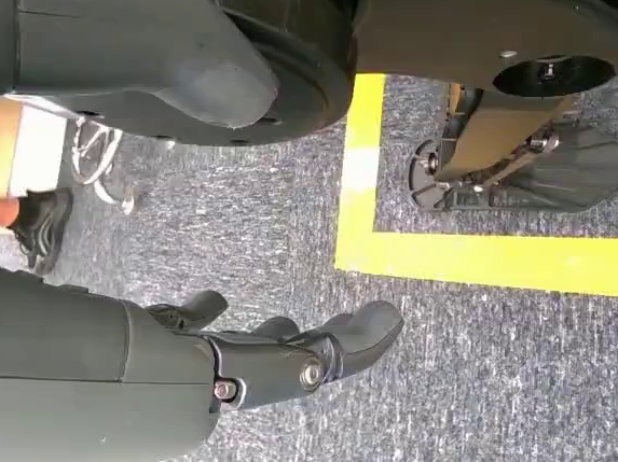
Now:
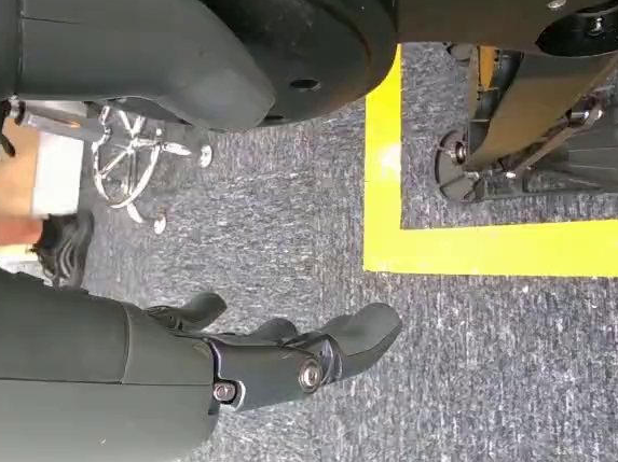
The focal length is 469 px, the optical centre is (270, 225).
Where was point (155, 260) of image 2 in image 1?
[133, 243]
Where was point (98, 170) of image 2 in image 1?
[77, 148]
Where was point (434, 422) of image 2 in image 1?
[390, 418]
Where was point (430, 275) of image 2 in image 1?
[397, 277]
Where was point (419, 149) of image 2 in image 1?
[395, 155]
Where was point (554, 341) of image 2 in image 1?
[506, 349]
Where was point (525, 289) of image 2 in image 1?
[484, 297]
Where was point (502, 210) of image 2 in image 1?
[468, 220]
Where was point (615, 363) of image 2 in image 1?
[559, 372]
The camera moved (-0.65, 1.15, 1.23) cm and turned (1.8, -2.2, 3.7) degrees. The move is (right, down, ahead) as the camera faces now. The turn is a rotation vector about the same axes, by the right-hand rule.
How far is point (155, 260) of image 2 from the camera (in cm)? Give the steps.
Same point in image 1: (133, 243)
Lens distortion: small
With the camera's turn undone = (133, 243) rotated by (-1.8, 2.2, -3.7) degrees = (154, 266)
Parallax in y = 266 - 260 = 6 px, too small to triangulate
Depth by eye ≈ 84.6 cm
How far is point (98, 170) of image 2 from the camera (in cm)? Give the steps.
Same point in image 1: (77, 148)
Lens distortion: small
With the camera's turn undone = (77, 148) rotated by (-1.8, 2.2, -3.7) degrees = (95, 176)
Parallax in y = 176 - 170 = 6 px, too small to triangulate
Depth by eye ≈ 98.6 cm
